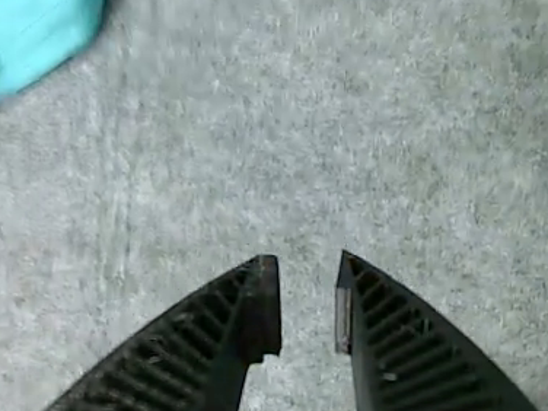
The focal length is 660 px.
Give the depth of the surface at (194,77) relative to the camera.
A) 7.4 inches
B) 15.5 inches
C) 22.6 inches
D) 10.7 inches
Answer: D
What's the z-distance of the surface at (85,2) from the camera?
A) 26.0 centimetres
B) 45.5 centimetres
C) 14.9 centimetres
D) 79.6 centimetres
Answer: A
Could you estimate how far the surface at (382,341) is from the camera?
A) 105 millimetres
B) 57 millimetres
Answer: A
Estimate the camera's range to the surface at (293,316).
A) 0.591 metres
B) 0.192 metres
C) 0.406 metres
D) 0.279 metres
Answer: D
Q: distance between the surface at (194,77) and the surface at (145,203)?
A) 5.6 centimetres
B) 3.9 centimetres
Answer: A
